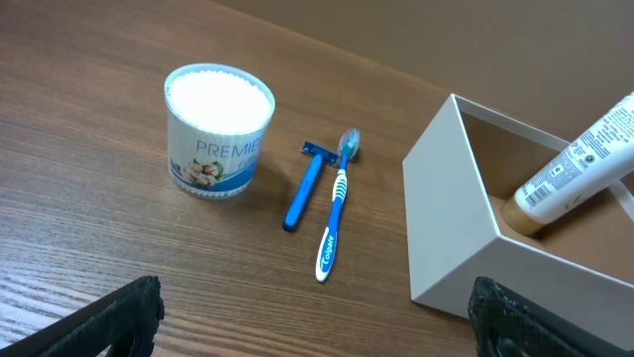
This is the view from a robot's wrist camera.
Is the blue toothbrush seen at (351, 139) positioned to the left or right of the gripper in this frame?
Answer: Right
Work out how far the gripper fingertips are from the round white-lidded jar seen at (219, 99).
Answer: 18.7 centimeters
How far should the hand move laterally to line up with the tube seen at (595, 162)?
Answer: Right: 26.6 centimeters
If the end effector travels 70 centimeters straight along where it's pointed, does it stop short of the blue toothbrush seen at (351, 139)?
Answer: No
After going 50 centimeters forward, am I still short of the tube?
Answer: No
